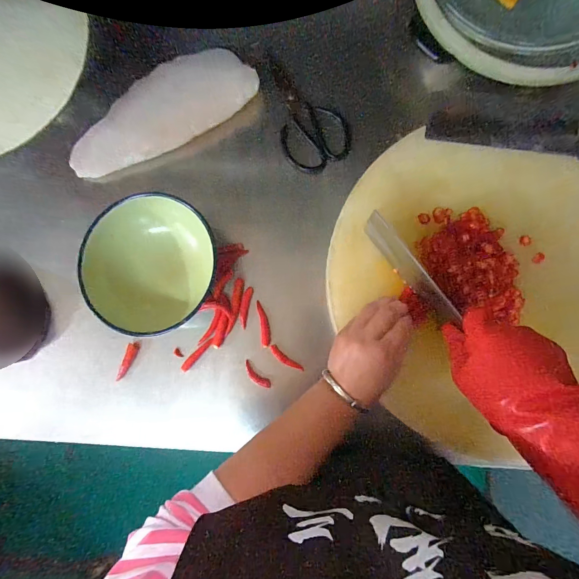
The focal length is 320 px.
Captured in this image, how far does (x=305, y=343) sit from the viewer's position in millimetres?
465

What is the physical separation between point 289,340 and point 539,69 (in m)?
0.474

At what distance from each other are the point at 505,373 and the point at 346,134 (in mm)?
385

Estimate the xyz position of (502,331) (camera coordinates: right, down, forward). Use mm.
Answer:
(187, 37, 284)

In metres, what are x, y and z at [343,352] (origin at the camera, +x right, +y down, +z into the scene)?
(0.057, 0.067, 0.346)

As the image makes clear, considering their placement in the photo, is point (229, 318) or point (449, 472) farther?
point (229, 318)

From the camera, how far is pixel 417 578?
172mm

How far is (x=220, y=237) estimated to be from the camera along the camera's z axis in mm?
475

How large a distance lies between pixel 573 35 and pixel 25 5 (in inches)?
28.91

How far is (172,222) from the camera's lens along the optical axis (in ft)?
1.380

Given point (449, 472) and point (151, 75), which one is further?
point (151, 75)

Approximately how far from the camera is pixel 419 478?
11.08 inches

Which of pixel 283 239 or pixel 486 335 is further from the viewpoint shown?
pixel 283 239

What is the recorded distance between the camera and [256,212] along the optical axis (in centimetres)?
48.5

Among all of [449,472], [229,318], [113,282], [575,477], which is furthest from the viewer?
[229,318]

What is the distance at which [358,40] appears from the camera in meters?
0.464

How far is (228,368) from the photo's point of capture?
0.467 meters

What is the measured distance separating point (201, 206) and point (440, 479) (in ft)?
1.437

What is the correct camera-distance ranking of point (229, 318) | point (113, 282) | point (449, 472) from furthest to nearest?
point (229, 318), point (113, 282), point (449, 472)

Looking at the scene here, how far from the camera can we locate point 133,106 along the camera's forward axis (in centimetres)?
48.4

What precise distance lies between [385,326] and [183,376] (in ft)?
1.001

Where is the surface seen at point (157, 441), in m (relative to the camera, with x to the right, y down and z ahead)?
(-0.192, 0.221, 0.474)

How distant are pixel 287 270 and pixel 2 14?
0.516 meters
